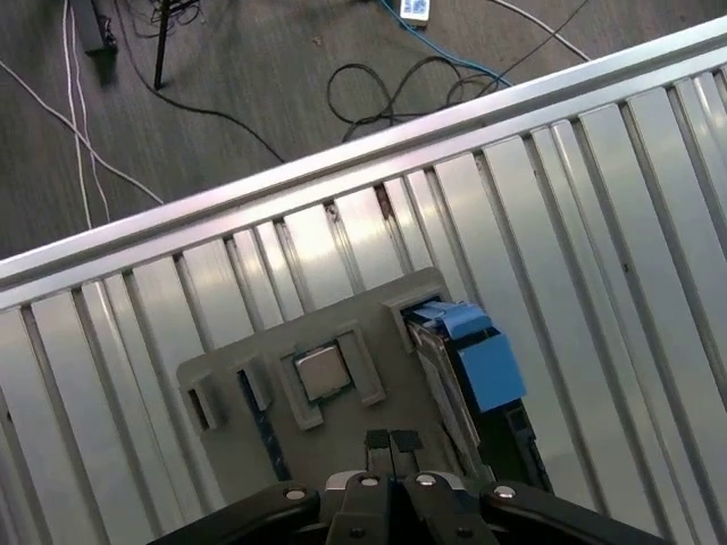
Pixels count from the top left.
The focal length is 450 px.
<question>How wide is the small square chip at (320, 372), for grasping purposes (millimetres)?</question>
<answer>about 32 millimetres</answer>
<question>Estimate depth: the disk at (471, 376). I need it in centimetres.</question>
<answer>about 17.7 centimetres</answer>
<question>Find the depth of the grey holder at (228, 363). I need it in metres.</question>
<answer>about 0.325 metres</answer>
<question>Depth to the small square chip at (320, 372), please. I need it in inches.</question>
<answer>about 12.5 inches</answer>
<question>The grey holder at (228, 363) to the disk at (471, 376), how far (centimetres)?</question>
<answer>about 20.5 centimetres</answer>
